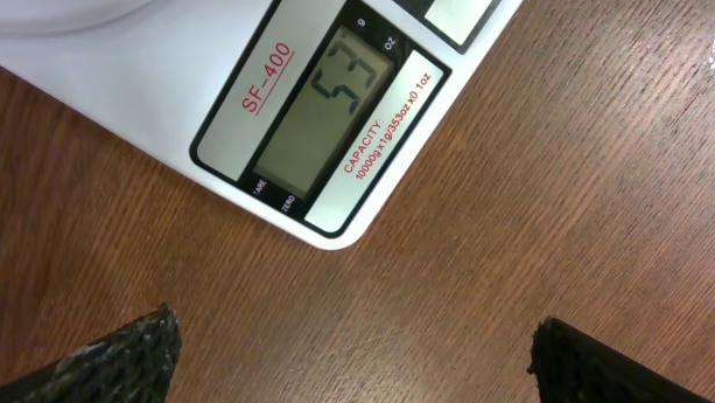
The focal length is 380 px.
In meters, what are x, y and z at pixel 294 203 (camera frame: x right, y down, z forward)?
(-0.021, 0.001, 0.126)

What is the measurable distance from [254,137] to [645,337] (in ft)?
0.59

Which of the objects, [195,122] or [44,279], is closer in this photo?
[195,122]

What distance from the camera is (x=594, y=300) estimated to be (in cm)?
15.6

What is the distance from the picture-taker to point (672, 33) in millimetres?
133

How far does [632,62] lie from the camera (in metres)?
0.14

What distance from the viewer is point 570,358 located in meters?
0.08

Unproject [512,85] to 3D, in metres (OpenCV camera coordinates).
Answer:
(0.056, -0.042, 0.136)

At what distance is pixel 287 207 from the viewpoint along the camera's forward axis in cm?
12.5

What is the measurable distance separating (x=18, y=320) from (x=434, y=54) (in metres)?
0.19

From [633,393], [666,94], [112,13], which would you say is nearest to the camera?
[633,393]

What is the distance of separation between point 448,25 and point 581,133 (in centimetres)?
6.8

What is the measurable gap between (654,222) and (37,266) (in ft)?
0.80

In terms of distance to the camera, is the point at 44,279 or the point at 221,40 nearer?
the point at 221,40

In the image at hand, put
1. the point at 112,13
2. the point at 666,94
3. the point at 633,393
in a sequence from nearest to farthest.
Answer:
1. the point at 633,393
2. the point at 112,13
3. the point at 666,94

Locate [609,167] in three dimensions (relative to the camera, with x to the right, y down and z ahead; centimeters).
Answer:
(9.7, -1.3, 14.4)

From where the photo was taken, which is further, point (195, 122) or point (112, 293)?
point (112, 293)

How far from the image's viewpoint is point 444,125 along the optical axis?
5.46 inches

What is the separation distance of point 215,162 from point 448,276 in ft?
0.32

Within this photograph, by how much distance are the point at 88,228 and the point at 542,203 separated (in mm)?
175

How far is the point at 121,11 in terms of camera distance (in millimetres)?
104

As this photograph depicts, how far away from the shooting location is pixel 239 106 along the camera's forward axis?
115 millimetres

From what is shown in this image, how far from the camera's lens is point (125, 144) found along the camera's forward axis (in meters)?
0.14
